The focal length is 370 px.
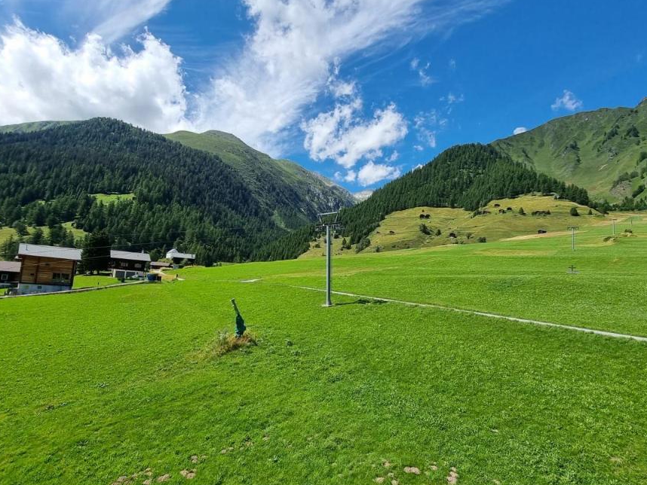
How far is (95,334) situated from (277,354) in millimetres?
20404

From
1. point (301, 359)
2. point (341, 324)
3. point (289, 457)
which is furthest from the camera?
point (341, 324)

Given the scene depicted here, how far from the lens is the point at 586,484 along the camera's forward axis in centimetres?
1072

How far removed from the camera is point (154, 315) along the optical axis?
42.8 m

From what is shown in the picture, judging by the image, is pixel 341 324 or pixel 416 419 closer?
pixel 416 419

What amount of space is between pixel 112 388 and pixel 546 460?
20.8m

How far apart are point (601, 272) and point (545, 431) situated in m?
44.3

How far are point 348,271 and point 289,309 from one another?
129 ft

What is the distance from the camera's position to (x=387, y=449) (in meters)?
12.8

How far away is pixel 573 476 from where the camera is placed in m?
11.1

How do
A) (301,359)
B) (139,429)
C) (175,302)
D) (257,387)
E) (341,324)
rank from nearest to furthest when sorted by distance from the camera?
(139,429)
(257,387)
(301,359)
(341,324)
(175,302)

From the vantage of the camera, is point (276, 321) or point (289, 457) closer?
point (289, 457)

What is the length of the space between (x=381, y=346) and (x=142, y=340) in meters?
20.4

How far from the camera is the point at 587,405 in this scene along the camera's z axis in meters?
15.3

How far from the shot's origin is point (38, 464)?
13.1 metres

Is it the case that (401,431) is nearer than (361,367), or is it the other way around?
(401,431)

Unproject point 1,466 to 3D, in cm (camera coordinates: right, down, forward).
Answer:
(-1165, 818, 1310)

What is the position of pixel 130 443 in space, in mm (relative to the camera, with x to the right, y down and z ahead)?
(-7538, 7940, 14191)

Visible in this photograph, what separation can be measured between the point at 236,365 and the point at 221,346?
3511 millimetres

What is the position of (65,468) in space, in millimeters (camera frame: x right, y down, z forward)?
(-9095, 8049, 12753)

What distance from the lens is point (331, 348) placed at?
25.2m

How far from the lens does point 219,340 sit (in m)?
26.7

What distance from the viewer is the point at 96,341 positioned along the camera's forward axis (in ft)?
102
